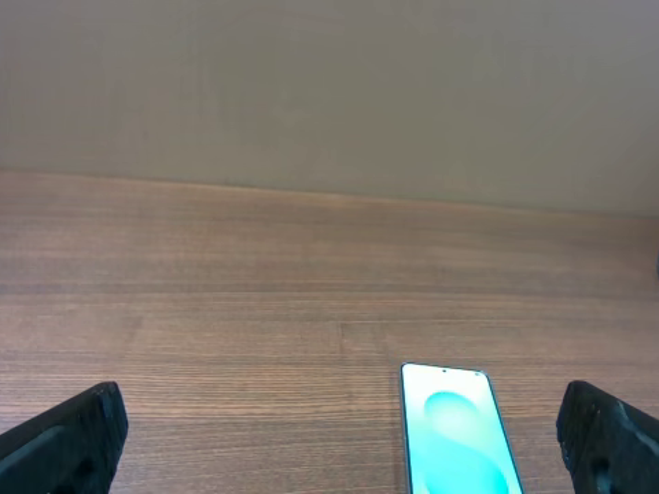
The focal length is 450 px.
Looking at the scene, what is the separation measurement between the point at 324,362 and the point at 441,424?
97 millimetres

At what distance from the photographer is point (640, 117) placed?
24.74 inches

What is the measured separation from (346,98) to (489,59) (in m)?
0.19

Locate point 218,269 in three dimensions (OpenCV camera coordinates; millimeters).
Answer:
(-108, 22, 440)

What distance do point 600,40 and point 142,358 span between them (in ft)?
2.13

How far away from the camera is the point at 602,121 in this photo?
2.054 feet

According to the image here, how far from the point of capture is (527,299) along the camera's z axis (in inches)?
17.89

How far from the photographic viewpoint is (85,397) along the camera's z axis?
84mm

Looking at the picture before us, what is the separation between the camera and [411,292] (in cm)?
44.1

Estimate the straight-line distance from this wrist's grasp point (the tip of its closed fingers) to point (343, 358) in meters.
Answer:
0.26

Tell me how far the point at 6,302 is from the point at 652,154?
2.749 feet

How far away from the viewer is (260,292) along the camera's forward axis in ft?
1.36

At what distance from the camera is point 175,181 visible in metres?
0.60

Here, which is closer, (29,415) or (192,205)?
(29,415)

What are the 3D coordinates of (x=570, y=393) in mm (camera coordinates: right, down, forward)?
(50, 31, 91)

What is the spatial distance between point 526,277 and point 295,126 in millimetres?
342

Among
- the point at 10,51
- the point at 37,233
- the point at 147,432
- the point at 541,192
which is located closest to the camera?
the point at 147,432

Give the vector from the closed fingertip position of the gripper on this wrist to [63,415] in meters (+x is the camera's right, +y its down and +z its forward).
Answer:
(-0.048, -0.005, -0.018)

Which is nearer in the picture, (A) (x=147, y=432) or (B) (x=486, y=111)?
(A) (x=147, y=432)

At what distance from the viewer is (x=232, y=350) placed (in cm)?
34.7

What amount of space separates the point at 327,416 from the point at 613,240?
51.7cm

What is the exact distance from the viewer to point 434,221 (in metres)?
0.59

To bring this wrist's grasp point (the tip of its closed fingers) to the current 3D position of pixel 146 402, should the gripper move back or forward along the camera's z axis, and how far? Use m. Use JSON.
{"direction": "forward", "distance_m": 0.203}

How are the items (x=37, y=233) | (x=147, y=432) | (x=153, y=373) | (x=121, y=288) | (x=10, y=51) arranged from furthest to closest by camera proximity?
(x=10, y=51) > (x=37, y=233) > (x=121, y=288) > (x=153, y=373) > (x=147, y=432)

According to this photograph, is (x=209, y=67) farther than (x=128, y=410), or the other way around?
(x=209, y=67)

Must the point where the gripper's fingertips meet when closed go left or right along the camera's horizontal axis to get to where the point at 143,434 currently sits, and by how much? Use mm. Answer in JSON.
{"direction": "left", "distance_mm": 117}

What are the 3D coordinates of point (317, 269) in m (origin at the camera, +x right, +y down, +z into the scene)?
(-0.012, 0.023, 0.459)
